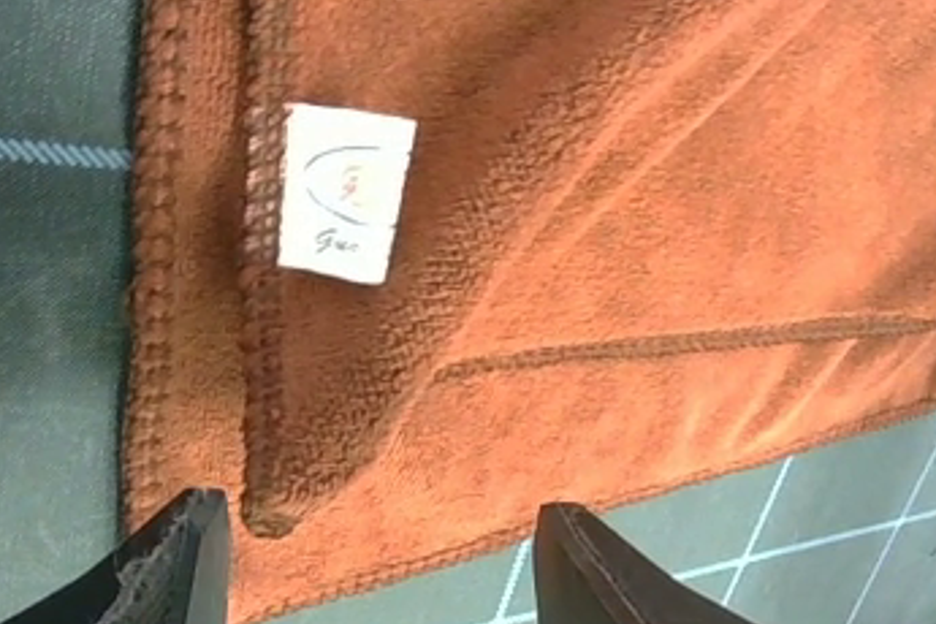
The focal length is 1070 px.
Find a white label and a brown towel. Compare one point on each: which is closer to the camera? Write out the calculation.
White label: pixel (343, 172), depth ~ 15.6 cm
Brown towel: pixel (742, 28), depth ~ 18.6 cm
Compare the depths: 15.6 < 18.6
Answer: white label
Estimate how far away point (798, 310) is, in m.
0.27
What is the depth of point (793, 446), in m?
0.32
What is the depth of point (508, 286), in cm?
20.3
